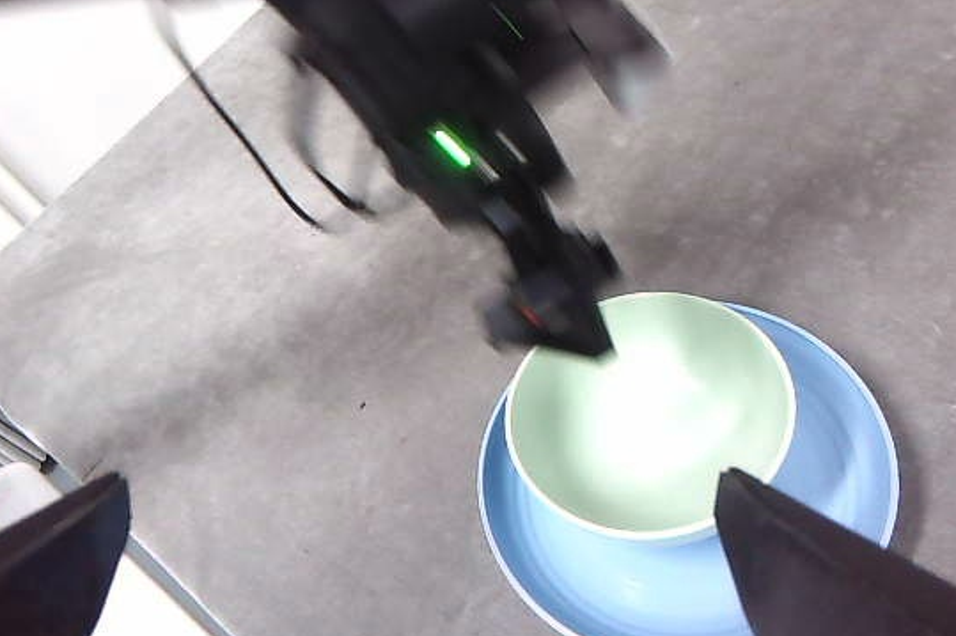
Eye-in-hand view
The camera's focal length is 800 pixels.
**Question:** At which pixel can you see the pale green ridged bowl, and how far away, in centimetres?
**Answer:** 651,410, 44.5 cm

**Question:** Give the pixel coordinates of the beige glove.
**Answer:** No beige glove visible

